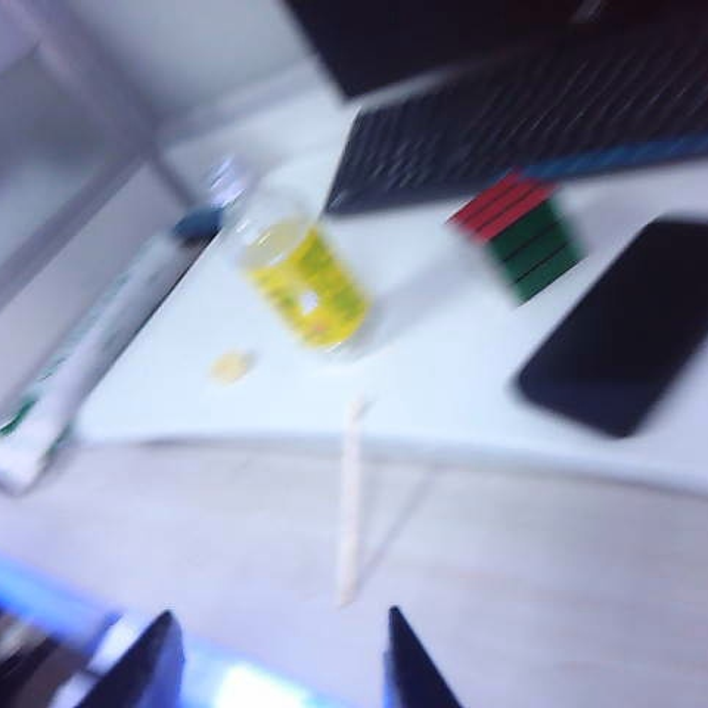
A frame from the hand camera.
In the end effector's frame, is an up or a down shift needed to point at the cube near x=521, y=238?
For pointing at the cube near x=521, y=238, the required vertical shift in the end effector's frame is down.
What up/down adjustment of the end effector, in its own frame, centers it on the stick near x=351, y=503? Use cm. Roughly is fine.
The up/down offset of the stick near x=351, y=503 from the tool axis, in the tool frame, is 28 cm down.
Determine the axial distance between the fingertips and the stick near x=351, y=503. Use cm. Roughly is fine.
About 31 cm, forward only.
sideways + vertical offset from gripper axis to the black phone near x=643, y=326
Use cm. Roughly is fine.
The gripper should go 17 cm right and 10 cm down.
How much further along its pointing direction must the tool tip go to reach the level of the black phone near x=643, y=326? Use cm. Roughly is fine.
Close to 27 cm.
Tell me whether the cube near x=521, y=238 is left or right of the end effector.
Right for the cube near x=521, y=238.
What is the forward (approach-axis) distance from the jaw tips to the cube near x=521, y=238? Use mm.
Approximately 351 mm.
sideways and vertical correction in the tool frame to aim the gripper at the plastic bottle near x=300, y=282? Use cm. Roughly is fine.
You'd move 3 cm left and 12 cm down.
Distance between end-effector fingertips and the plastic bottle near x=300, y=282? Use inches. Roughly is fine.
15 in from the fingertips.
